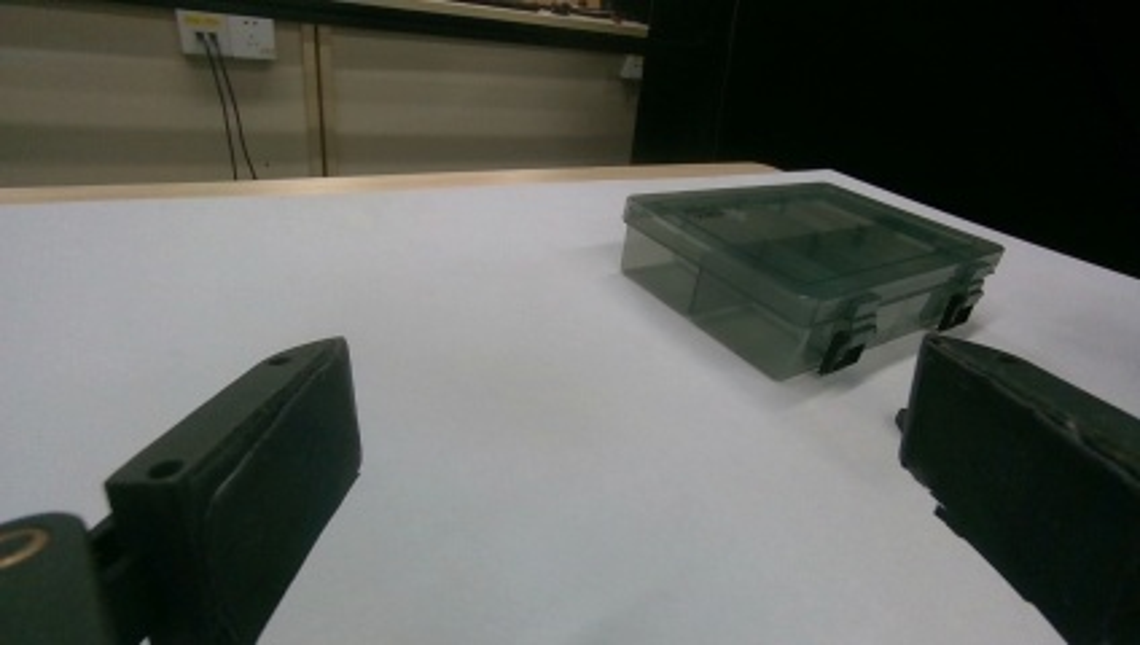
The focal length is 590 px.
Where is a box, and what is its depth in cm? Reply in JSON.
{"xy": [807, 270], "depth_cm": 28.3}
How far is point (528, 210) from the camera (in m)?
0.42
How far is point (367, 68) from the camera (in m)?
1.39
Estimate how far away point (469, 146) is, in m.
1.64
